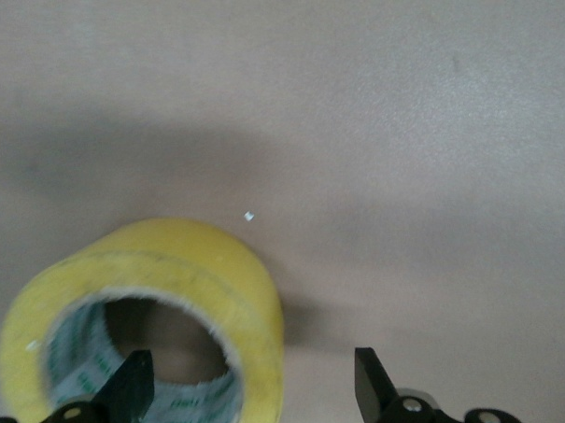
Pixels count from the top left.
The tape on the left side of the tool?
Yes.
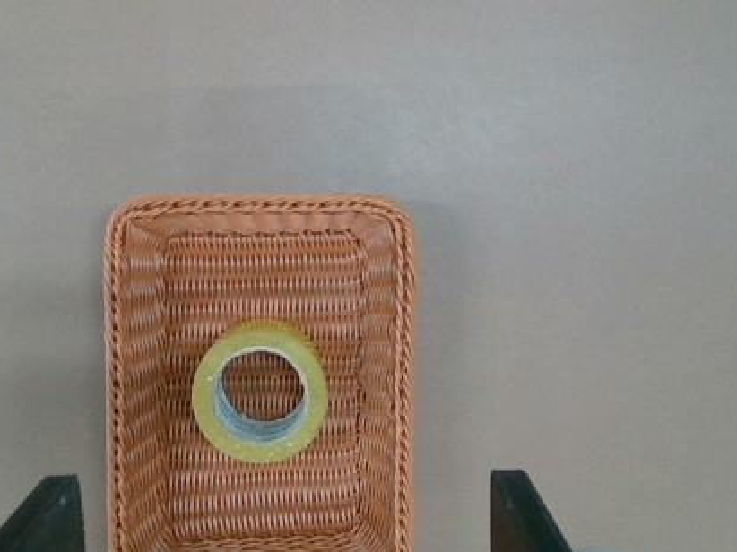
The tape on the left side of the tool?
Yes.
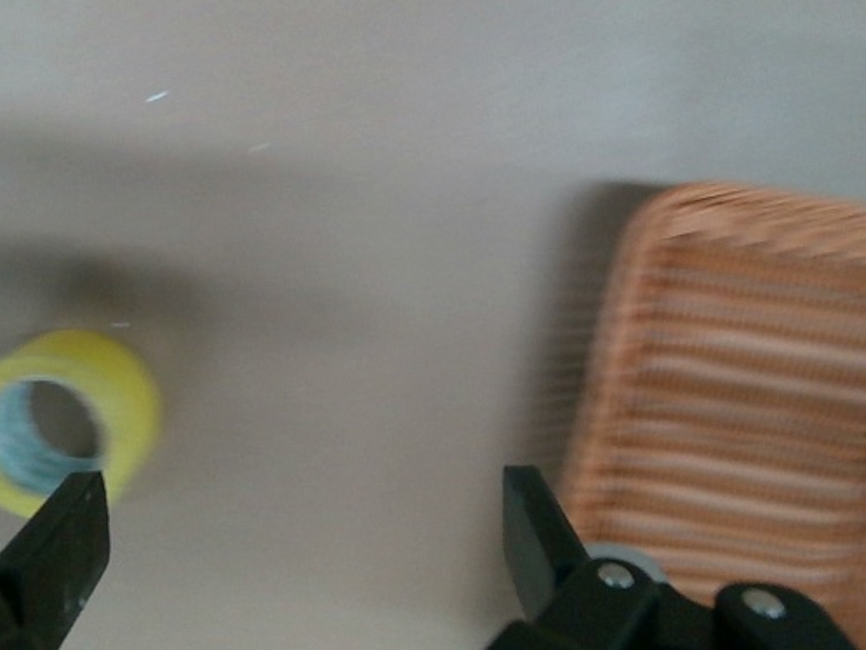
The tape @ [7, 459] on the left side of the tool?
Yes.
